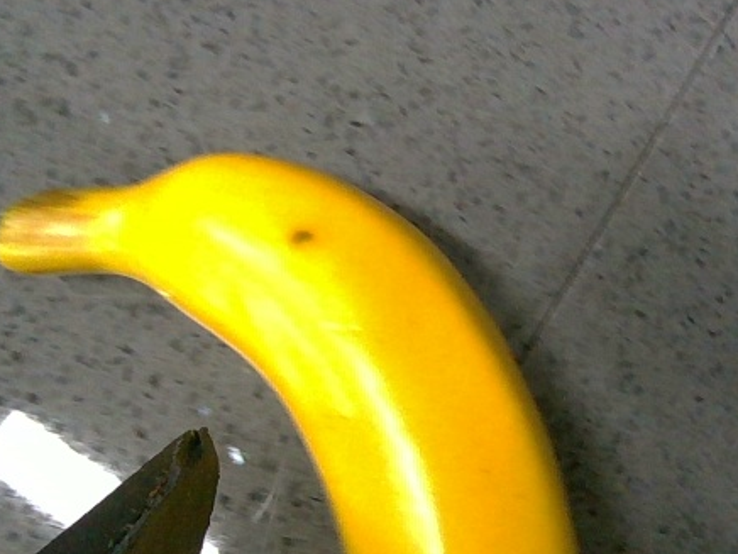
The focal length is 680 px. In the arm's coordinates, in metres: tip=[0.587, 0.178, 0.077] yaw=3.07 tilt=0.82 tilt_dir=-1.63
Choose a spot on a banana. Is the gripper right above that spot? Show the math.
Banana: pixel (381, 419)
Spot straight below the gripper: (465, 443)
Gap right in the image ~ -0.013 m
Gap up in the image ~ 0.004 m
Image right, in the arm's axes = (cos(yaw), sin(yaw)) = (cos(3.07), sin(3.07)) = (-0.997, 0.072)
Image up, in the arm's axes = (-sin(yaw), cos(yaw)) = (-0.072, -0.997)
Move = gap right * image right + gap up * image up = -0.013 * (-0.997, 0.072) + 0.004 * (-0.072, -0.997) = (0.013, -0.005) m
New position = tip + move = (0.587, 0.178) + (0.013, -0.005) = (0.600, 0.173) m
Length of the move = sqrt(0.013**2 + (-0.005)**2) = 0.014 m
Lined up (within 0.02 m)? 0.014 < 0.02, so yes
